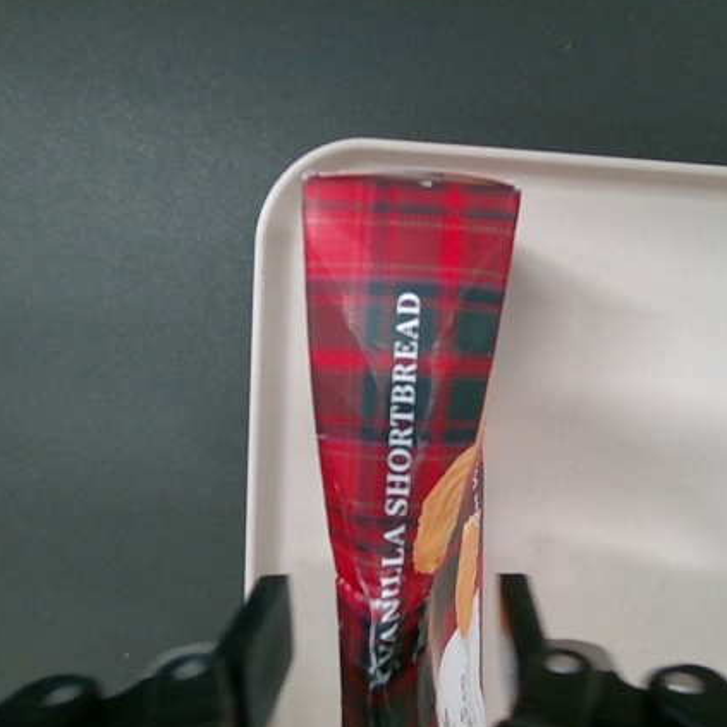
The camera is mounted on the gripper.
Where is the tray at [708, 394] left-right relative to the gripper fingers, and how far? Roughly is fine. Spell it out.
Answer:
Four inches right
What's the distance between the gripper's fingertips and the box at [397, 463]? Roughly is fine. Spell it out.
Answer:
Two inches
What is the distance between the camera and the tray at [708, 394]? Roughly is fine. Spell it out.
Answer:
Nine inches
